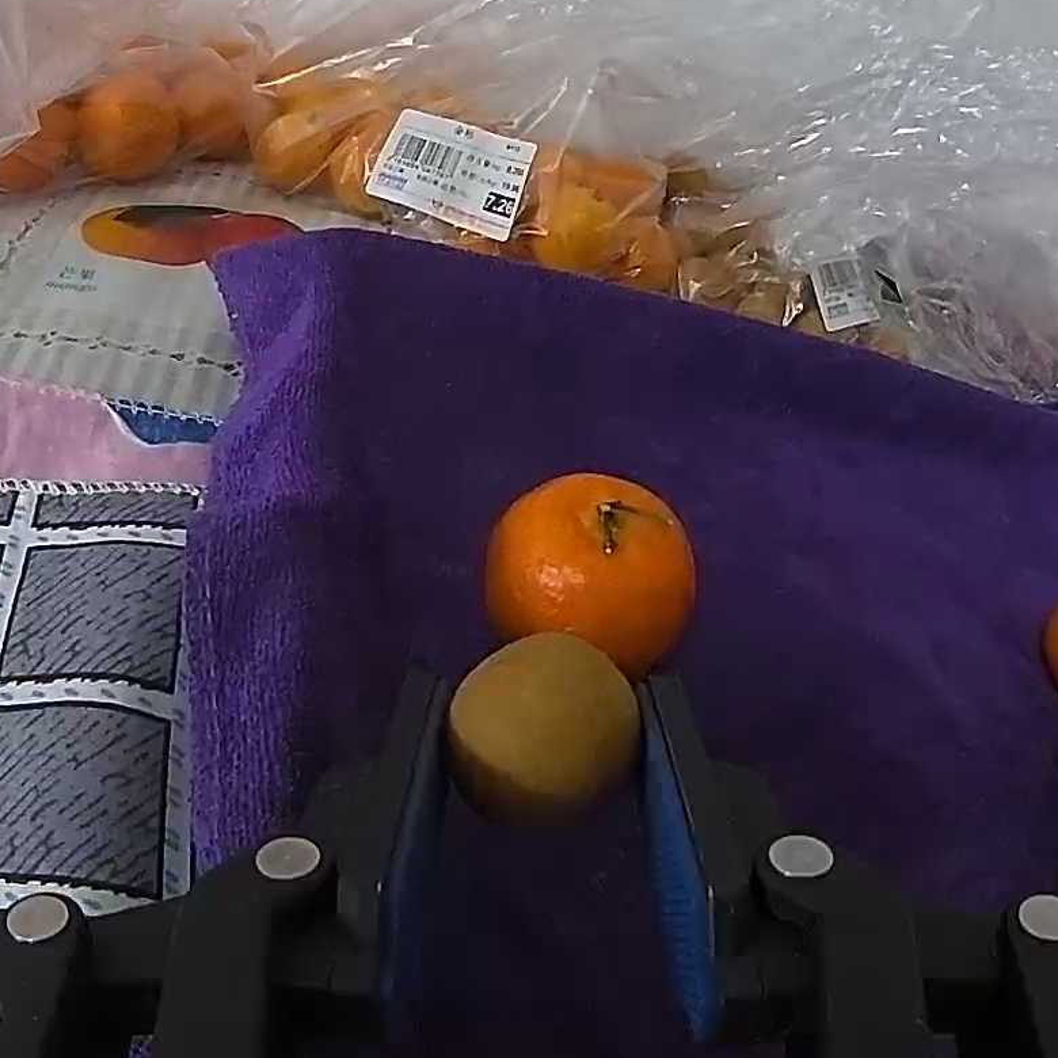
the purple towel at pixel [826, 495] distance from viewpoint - 250 millimeters
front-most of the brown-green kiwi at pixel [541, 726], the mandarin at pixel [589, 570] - The brown-green kiwi
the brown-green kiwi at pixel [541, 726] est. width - 26 millimeters
